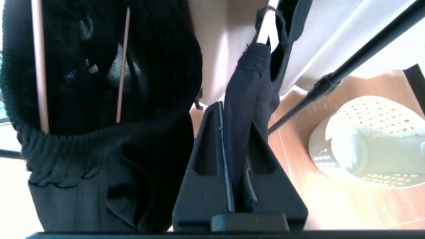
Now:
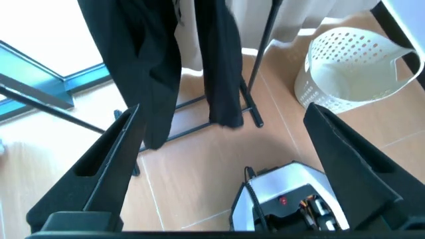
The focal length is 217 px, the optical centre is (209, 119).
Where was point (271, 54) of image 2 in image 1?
[290, 99]
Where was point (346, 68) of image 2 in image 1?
[368, 132]
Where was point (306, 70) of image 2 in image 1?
[326, 139]
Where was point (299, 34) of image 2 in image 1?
hidden
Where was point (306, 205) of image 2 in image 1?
out of view
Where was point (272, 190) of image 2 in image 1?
out of view
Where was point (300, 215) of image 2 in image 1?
out of view
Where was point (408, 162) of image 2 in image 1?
out of view
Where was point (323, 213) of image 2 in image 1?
out of view
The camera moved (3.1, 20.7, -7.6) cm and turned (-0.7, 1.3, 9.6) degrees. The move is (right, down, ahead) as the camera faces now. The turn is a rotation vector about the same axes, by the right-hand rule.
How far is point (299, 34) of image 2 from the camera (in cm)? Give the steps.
In image 1: hidden, so can't triangulate
Estimated depth ~ 137.7 cm
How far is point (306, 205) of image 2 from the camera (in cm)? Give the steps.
In image 1: out of view, so can't triangulate
Estimated depth ~ 98.3 cm
